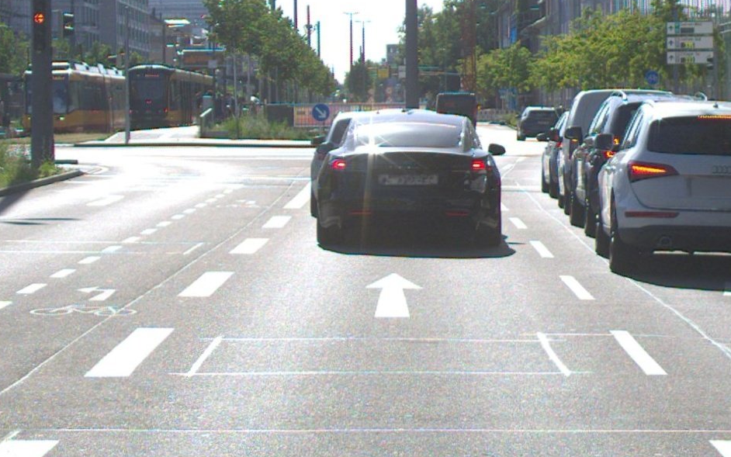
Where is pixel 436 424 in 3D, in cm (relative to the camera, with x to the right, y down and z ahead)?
(35, 95, 1305)

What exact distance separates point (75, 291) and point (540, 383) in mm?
7383

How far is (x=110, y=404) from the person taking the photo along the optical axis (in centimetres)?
1380

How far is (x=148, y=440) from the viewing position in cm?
1218

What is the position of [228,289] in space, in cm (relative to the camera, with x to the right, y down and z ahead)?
(-112, 50, 2172)

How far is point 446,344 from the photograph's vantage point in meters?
17.1

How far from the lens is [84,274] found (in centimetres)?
2340

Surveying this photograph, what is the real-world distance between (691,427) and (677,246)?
11.5 meters

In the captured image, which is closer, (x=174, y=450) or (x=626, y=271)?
(x=174, y=450)

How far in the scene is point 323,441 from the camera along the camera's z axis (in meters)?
12.3

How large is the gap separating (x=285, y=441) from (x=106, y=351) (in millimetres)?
4506

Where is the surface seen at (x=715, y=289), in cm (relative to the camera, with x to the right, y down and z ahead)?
(298, 52, 2267)

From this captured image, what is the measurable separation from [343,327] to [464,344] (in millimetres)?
1432

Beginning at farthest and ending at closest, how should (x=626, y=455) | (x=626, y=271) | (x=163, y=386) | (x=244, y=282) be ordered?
(x=626, y=271) > (x=244, y=282) > (x=163, y=386) > (x=626, y=455)

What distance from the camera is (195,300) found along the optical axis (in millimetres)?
20603

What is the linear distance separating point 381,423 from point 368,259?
13192 millimetres

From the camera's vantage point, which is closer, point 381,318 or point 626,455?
point 626,455

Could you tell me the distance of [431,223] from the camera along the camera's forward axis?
27764 mm

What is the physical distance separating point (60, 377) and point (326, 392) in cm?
173

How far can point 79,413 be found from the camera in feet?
43.9

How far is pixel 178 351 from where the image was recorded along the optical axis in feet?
54.5

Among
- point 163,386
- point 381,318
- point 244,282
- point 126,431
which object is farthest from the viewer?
point 244,282

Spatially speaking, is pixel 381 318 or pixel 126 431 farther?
pixel 381 318
